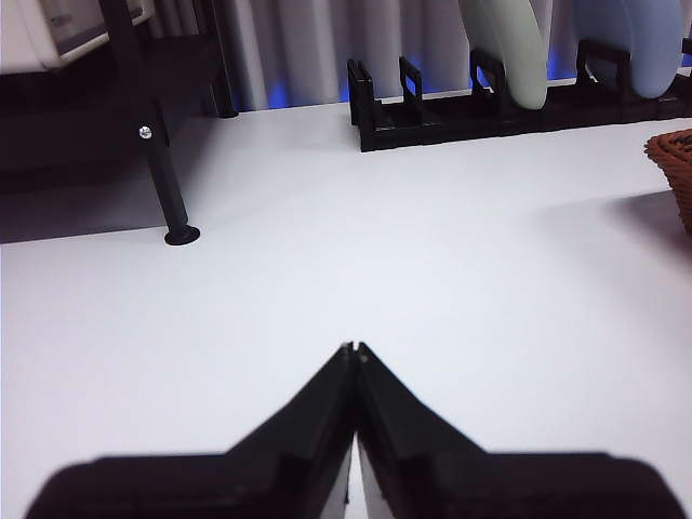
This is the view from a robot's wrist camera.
If you measured from the camera, how much farther would the black dish rack at (434, 107) be than the point at (48, 190)? 103 millimetres.
Report the depth value at the point at (470, 17). 567 millimetres.
Does the point at (295, 434) lie beyond 47 millimetres of the camera? Yes.
Estimate the distance from the camera to the point at (648, 84). 554 millimetres.
Is the point at (127, 221) at less than 200 millimetres from the camera? No.
Which is farther away in this picture, the point at (639, 188) or the point at (274, 172)? The point at (274, 172).
Based on this photo, what's the distance between the black dish rack at (434, 107) and the point at (470, 17)? 106 millimetres.
